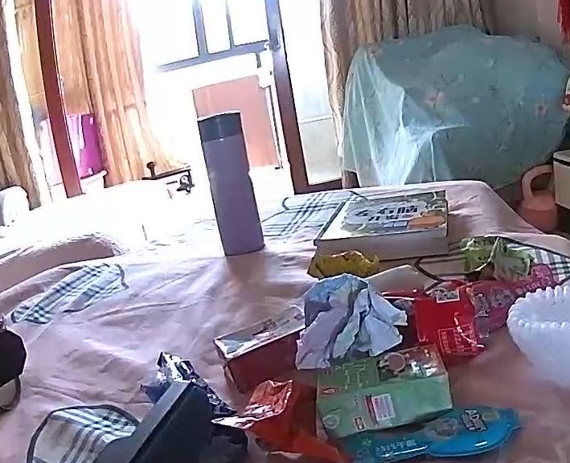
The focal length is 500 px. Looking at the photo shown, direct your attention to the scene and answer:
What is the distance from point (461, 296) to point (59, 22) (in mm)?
4230

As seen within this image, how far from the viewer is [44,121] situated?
272.7 cm

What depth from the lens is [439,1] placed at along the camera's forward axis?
97.08 inches

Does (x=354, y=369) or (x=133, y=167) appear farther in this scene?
(x=133, y=167)

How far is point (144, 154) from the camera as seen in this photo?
4012mm

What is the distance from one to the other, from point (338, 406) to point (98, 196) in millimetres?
2279

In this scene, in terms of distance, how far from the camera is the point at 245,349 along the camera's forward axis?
0.394 meters

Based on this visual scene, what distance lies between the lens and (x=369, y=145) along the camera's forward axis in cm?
231.4

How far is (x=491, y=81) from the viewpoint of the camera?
1.776 metres

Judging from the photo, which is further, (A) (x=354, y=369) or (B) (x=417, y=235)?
(B) (x=417, y=235)

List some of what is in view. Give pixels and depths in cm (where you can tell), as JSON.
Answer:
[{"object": "white foam net", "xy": [569, 337]}, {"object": "green packet", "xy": [386, 385], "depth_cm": 29.4}]

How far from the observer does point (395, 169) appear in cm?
197.5

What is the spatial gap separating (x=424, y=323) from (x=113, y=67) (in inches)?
158.05

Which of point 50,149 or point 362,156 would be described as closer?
point 362,156

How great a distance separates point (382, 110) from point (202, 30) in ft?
7.472

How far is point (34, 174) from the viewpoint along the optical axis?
8.296ft

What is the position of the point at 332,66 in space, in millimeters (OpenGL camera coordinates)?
(220, 863, -2494)

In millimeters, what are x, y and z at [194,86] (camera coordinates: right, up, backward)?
(-787, 1169, -3922)
